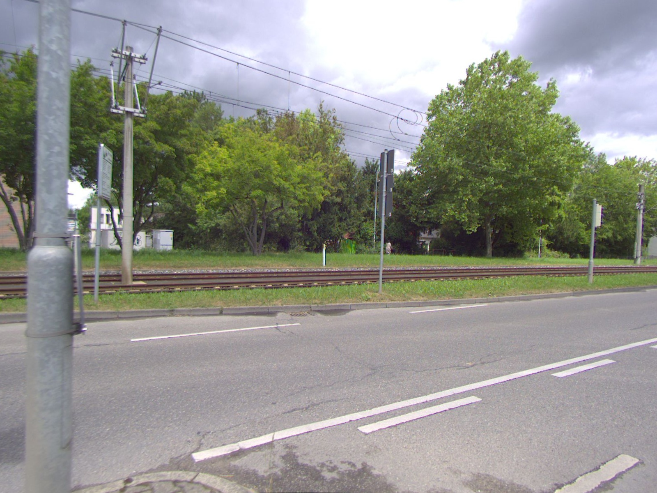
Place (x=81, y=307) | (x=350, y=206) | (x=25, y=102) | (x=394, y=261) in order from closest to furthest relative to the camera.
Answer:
(x=25, y=102) < (x=81, y=307) < (x=394, y=261) < (x=350, y=206)

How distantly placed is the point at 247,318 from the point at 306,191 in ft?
52.7

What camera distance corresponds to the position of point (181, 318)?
294 inches

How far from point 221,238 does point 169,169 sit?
16248mm

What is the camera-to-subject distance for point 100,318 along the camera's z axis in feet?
24.0

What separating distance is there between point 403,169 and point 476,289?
3506 centimetres

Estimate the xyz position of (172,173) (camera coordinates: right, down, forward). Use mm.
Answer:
(-7889, -3527, 19983)

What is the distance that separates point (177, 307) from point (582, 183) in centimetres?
7262

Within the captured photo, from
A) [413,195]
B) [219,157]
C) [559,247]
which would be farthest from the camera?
[559,247]

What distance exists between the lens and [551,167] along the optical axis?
32.8m

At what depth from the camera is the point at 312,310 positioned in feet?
28.6

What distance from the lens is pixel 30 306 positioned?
718 centimetres

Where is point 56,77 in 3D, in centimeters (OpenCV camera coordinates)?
(-104, -62, 150)

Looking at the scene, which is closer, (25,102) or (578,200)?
(25,102)

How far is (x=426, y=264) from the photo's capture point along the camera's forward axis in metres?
26.0

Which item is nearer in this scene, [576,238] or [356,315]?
[356,315]

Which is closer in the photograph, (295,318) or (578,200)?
(295,318)

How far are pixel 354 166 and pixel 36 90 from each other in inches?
1445

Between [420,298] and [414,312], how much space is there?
1612 millimetres

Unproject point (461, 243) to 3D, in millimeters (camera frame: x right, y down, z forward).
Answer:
(15332, -384, 47688)

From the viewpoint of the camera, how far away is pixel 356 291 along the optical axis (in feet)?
34.2

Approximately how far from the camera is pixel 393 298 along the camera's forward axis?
408 inches

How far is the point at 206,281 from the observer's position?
13376mm
